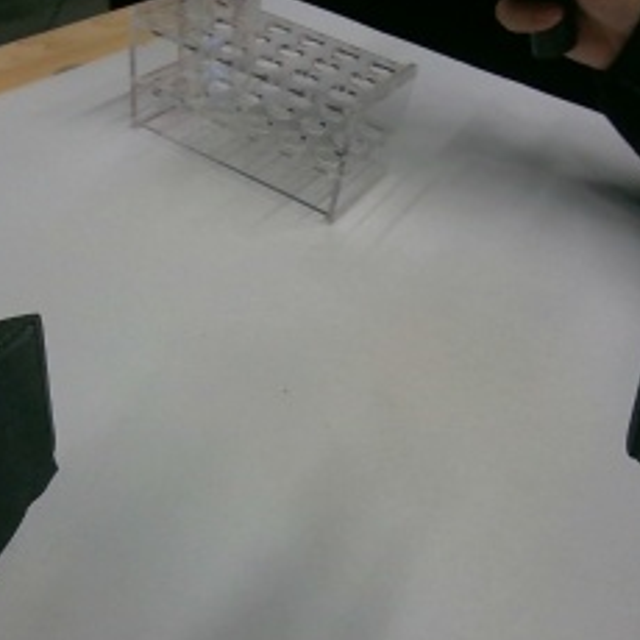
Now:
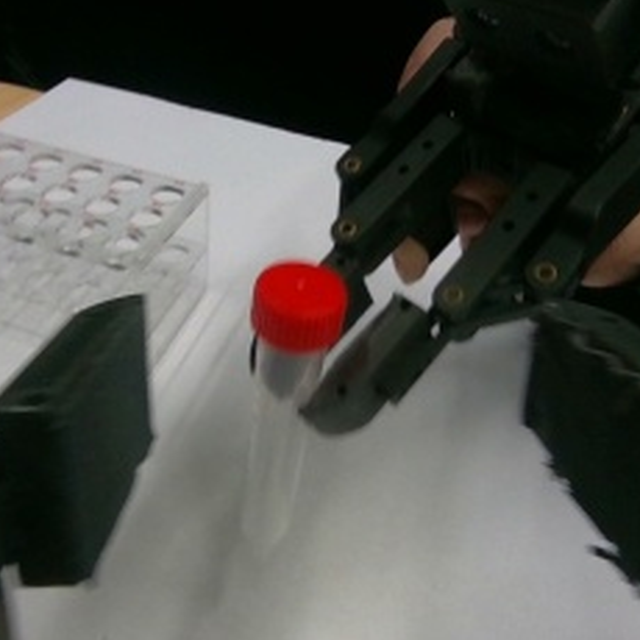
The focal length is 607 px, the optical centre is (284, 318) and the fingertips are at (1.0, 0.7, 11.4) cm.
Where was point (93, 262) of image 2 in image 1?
[318, 103]
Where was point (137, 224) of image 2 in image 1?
[356, 84]
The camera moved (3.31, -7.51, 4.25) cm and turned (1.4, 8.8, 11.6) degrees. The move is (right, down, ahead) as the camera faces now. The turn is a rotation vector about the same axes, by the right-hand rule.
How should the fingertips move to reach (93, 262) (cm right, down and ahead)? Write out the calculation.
Same point in image 1: (318, 103)
Lens distortion: small
Corrected for the turn = (318, 103) rotated by (-1.4, -8.8, -11.6) degrees = (183, 125)
Disparity in y = 125 - 262 = -137 px
Pixels from centre = 125 - 318 = -193 px
Depth = (focal length * move down - pixels from centre * move ahead) / disparity = (607 * (-7.51) - (-193) * 4.25) / (-137) = (-4558.57 - (-820.25)) / (-137) = -3738.32 / (-137) = 27.3 cm
Right of the camera = (x - centre x) * depth / focal length = (93 - 284) * 27.3 / 607 = -8.6 cm
Down from the camera = (y - centre y) * depth / focal length = (262 - 318) * 27.3 / 607 = -2.5 cm
Offset = (right, down, depth) - fingertips = (-8.6, -2.5, 27.3) - (1.0, 0.7, 11.4) = (-9.6, -3.2, 15.9) cm
Would the fingertips close on that exact spot? no
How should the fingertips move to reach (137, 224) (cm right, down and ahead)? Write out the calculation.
Same point in image 1: (356, 84)
Lens distortion: small
Corrected for the turn = (356, 84) rotated by (-1.4, -8.8, -11.6) degrees = (216, 101)
Disparity in y = 101 - 224 = -123 px
Pixels from centre = 101 - 318 = -217 px
Depth = (focal length * move down - pixels from centre * move ahead) / disparity = (607 * (-7.51) - (-217) * 4.25) / (-123) = (-4558.57 - (-922.25)) / (-123) = -3636.32 / (-123) = 29.6 cm
Right of the camera = (x - centre x) * depth / focal length = (137 - 284) * 29.6 / 607 = -7.2 cm
Down from the camera = (y - centre y) * depth / focal length = (224 - 318) * 29.6 / 607 = -4.6 cm
Offset = (right, down, depth) - fingertips = (-7.2, -4.6, 29.6) - (1.0, 0.7, 11.4) = (-8.2, -5.3, 18.2) cm
Would the fingertips close on that exact spot? no
